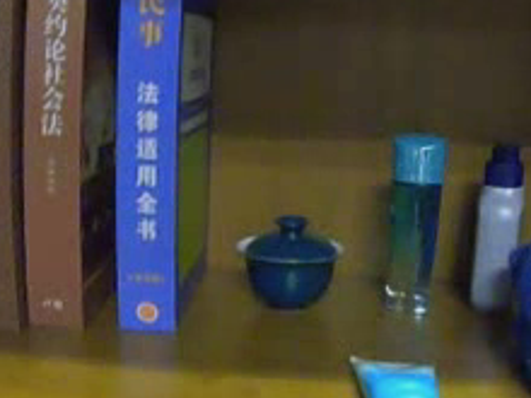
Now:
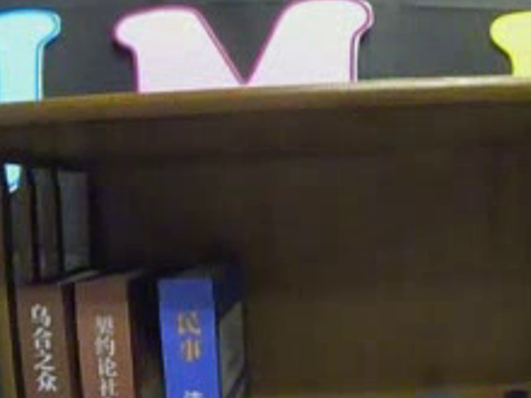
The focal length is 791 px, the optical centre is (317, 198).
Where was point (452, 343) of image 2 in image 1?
[438, 92]
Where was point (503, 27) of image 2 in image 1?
out of view
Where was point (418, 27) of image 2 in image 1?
out of view
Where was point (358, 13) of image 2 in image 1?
out of view
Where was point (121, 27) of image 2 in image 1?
out of view
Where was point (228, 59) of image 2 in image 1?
out of view
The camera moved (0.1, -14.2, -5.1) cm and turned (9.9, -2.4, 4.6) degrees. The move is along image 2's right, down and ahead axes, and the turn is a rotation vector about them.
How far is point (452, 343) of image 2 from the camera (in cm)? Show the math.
Match in image 1: (438, 92)
Lens distortion: too large to triangulate
Depth ≈ 68.9 cm
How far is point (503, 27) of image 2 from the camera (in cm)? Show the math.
Match in image 1: out of view, so can't triangulate
Depth ≈ 102.8 cm
